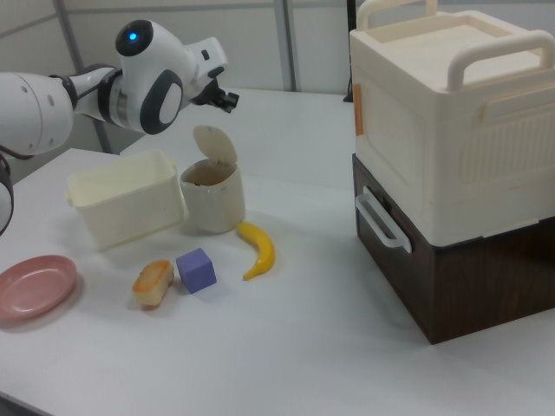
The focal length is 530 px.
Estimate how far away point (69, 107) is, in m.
0.71
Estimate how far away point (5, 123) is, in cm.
63.1
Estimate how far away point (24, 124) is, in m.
0.65
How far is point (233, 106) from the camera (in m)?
1.08
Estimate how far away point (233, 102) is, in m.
1.08
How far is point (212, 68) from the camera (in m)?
0.96
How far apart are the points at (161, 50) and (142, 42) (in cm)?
3.3
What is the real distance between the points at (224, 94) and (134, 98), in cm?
24.6
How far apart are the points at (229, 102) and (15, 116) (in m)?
0.51
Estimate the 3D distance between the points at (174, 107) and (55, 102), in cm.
25.3
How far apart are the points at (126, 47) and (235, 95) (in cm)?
28.0
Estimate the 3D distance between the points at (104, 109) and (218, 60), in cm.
22.3
